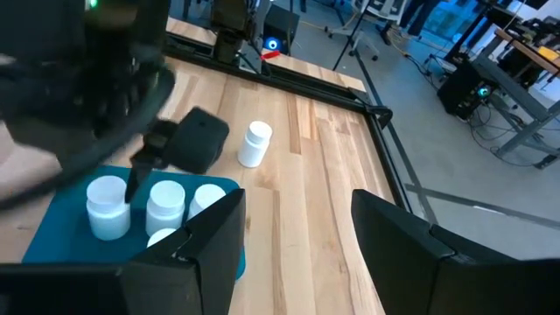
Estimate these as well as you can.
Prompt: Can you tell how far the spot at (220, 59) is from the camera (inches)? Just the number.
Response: 24.7

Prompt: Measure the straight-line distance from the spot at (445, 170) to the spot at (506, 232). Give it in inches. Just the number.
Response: 23.4

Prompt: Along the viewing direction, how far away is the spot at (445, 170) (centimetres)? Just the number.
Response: 234.9

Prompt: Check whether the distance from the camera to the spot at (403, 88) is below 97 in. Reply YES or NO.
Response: NO.

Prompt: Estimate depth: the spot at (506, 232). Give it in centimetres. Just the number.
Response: 203.9

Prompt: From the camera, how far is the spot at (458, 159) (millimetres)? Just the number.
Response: 2548

